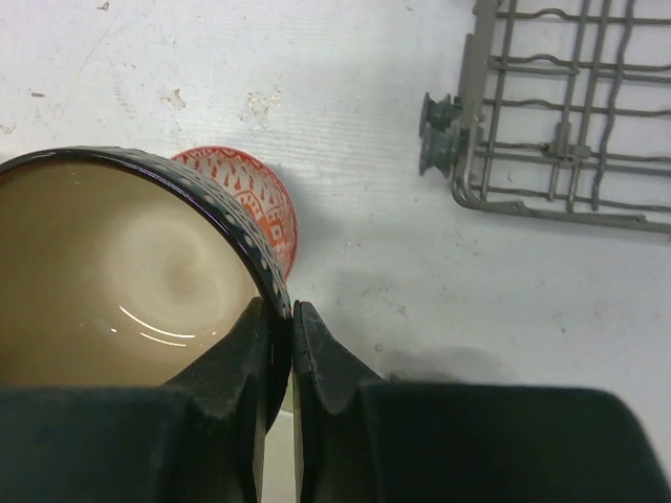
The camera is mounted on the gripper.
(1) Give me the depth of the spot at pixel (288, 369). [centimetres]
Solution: 13.1
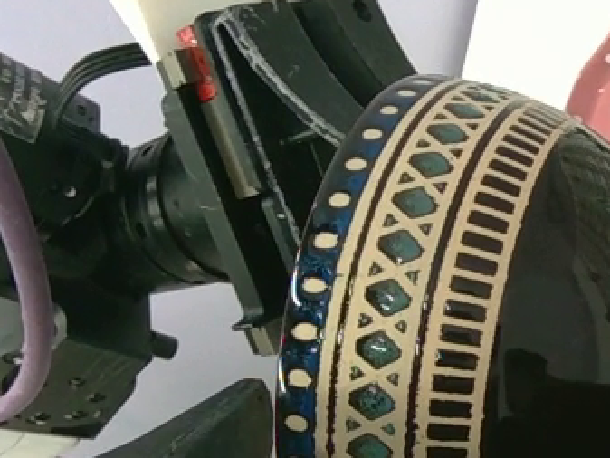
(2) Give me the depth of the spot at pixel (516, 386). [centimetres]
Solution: 11.8
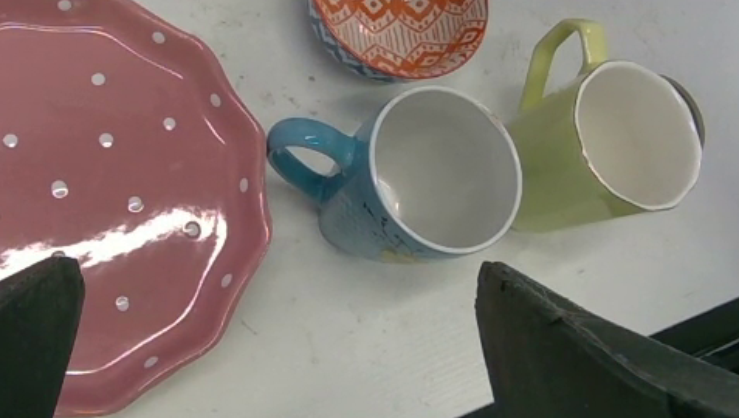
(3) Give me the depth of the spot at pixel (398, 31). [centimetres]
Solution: 43.9
